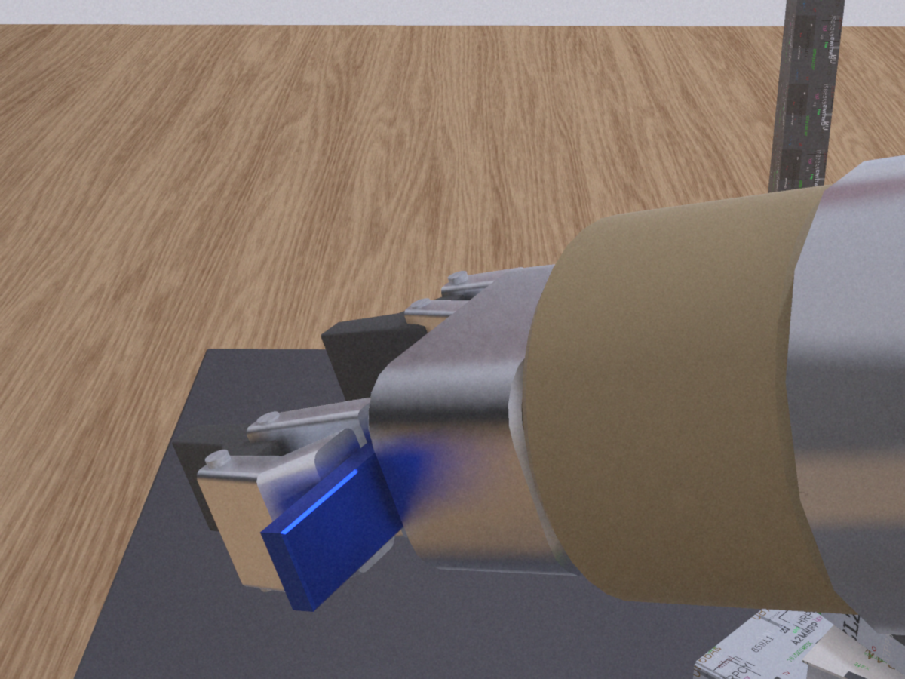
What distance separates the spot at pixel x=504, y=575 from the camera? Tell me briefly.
Depth: 64.2 centimeters.
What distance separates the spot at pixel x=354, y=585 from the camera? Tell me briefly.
Depth: 63.5 centimeters.
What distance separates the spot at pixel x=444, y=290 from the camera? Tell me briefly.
Depth: 32.4 centimeters.
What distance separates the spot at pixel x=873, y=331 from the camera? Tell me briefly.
Depth: 19.4 centimeters.
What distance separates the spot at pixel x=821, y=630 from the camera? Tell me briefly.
Depth: 57.5 centimeters.
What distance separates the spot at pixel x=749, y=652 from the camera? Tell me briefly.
Depth: 56.2 centimeters.
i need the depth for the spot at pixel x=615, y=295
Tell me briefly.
22.7 centimeters.
